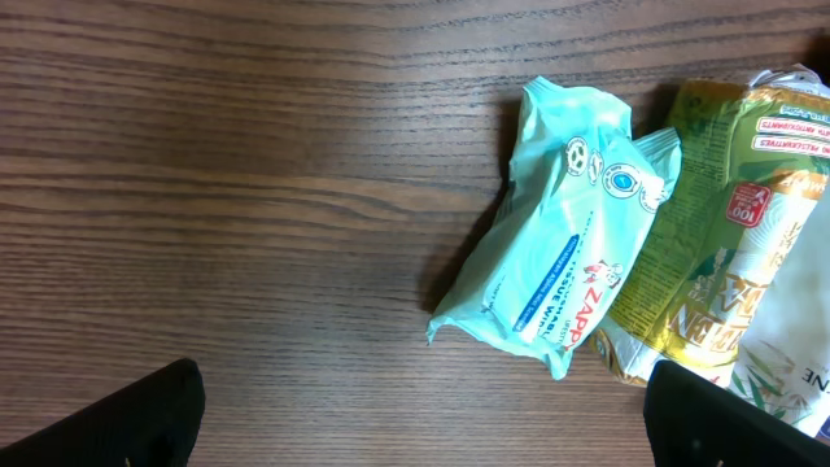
- the teal packet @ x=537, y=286 along-axis offset from the gripper tips: 3.0 inches
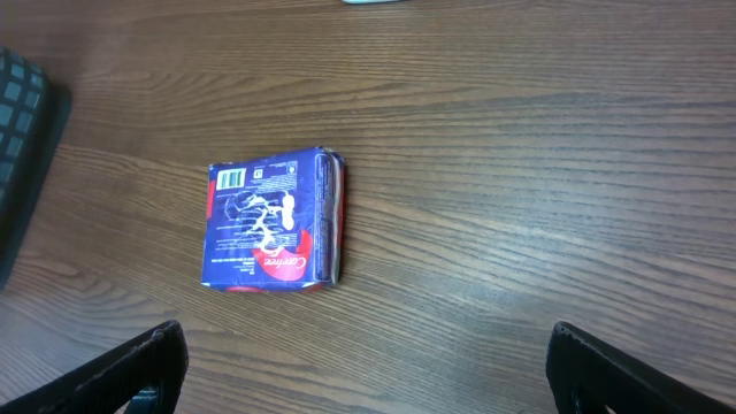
- the small barcode along-axis offset from the gripper tips: 10.0 inches
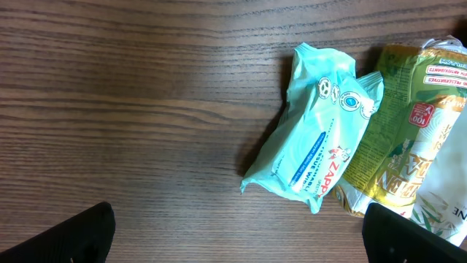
- the teal packet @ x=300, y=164 along-axis offset from the gripper tips: 3.0 inches
